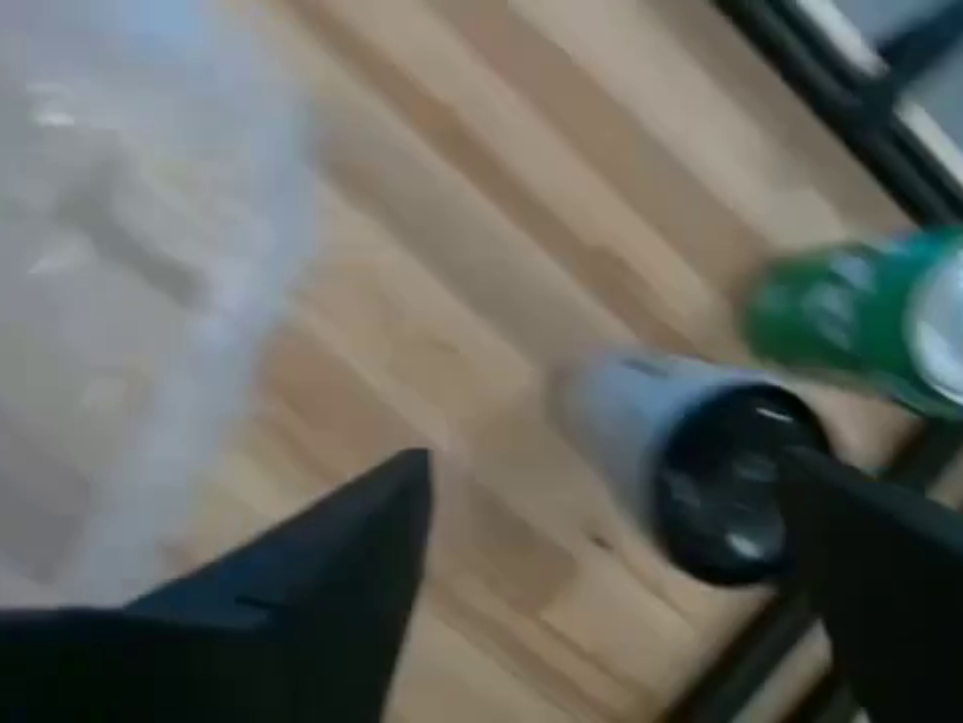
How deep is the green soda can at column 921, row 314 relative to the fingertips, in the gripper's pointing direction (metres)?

0.105

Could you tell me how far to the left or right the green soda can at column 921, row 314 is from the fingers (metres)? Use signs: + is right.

0.108

